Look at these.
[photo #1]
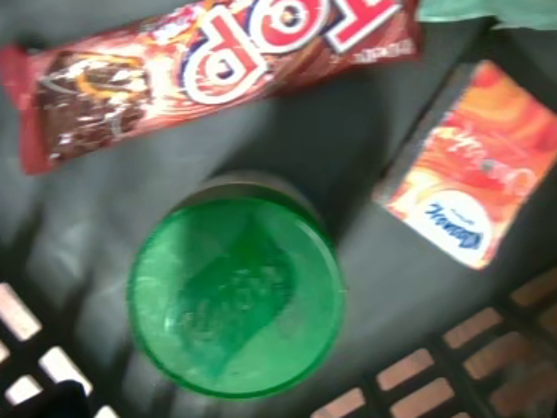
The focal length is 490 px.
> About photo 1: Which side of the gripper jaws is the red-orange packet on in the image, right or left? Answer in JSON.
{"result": "right"}
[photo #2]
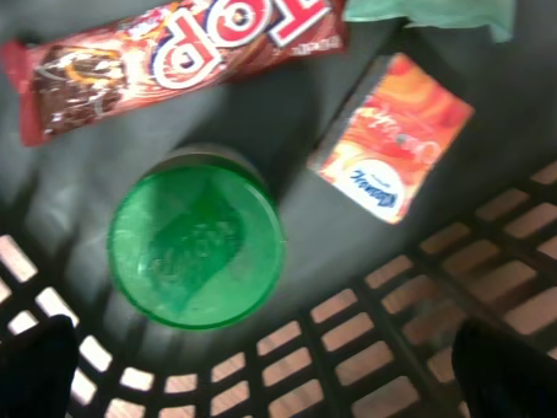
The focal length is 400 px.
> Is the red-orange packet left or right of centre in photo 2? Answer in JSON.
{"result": "right"}
